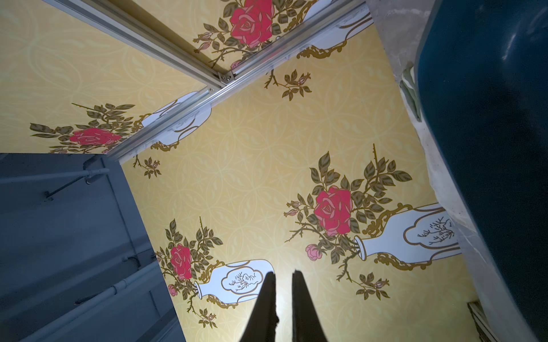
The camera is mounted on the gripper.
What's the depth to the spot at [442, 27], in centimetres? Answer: 13.1 cm.
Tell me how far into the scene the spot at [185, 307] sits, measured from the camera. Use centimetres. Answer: 73.9 cm.
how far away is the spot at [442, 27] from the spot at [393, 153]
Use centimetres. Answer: 37.0 cm.
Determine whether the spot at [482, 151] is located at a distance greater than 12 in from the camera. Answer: No.
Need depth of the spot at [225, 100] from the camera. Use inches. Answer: 23.6 in.
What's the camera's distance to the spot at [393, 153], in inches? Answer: 18.1 in.
